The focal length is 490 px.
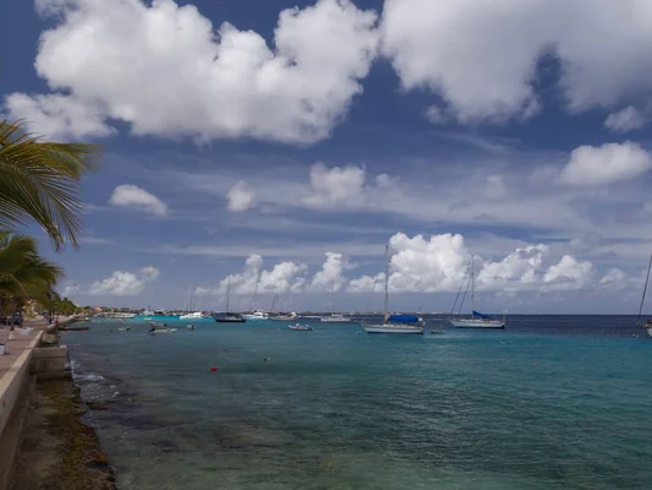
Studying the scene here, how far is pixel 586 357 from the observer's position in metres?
58.5

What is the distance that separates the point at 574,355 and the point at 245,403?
4961cm

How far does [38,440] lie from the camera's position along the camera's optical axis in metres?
14.9

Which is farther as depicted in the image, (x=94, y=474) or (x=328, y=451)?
(x=328, y=451)

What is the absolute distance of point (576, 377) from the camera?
39204 millimetres

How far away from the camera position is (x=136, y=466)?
14.3 meters

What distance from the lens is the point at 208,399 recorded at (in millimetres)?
25476

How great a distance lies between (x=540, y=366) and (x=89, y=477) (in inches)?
1726

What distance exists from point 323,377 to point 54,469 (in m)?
24.9

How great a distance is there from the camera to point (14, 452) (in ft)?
39.9

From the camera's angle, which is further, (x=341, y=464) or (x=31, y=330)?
(x=31, y=330)

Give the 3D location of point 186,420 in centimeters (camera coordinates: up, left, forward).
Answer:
(-722, 573, 2032)

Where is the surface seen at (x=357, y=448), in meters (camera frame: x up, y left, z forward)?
(-6.98, -1.09, 16.92)

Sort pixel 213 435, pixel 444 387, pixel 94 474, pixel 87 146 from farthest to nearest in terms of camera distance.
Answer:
pixel 444 387 → pixel 213 435 → pixel 94 474 → pixel 87 146

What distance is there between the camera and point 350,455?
1614cm

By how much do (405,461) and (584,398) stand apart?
1885 cm

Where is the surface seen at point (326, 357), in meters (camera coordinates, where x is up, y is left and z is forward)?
(-12.21, -0.01, 53.84)

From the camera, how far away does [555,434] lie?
1995 cm

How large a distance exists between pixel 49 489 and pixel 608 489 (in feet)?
47.1

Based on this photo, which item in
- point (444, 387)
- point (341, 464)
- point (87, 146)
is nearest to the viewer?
point (87, 146)

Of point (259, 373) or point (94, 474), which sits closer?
point (94, 474)

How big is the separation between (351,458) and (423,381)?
20931 millimetres

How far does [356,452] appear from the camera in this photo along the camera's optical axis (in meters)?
16.4
